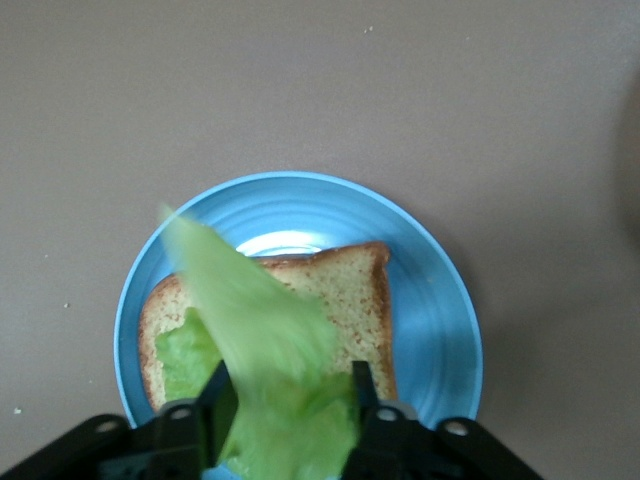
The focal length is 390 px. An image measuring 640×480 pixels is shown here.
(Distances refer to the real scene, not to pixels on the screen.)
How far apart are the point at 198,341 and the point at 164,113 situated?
14.7 centimetres

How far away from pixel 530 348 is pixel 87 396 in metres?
0.281

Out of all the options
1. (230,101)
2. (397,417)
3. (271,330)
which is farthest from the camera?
(230,101)

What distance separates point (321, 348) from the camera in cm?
16.2

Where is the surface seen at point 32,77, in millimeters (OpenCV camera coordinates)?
(-191, -108, 252)

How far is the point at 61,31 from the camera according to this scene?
247 millimetres

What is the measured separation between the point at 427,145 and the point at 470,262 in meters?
0.069

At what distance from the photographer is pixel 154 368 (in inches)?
8.77

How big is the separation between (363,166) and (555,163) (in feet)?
0.336

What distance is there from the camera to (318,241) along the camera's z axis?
8.58 inches

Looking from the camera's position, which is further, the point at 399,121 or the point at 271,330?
the point at 399,121

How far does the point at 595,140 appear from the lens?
0.201 m

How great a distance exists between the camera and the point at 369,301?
198mm

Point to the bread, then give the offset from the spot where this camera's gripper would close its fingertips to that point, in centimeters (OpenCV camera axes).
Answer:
(350, 290), offset (2.5, -3.5, 3.4)

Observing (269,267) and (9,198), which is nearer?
(269,267)

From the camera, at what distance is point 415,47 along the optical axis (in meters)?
0.214

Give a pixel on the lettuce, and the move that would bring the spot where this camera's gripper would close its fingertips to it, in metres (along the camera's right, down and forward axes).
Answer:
(260,320), offset (-0.014, -0.029, -0.011)

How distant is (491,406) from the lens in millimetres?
217

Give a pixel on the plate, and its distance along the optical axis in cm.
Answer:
[440,330], 20.7 cm

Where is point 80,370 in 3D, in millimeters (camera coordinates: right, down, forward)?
(-163, 87, 258)
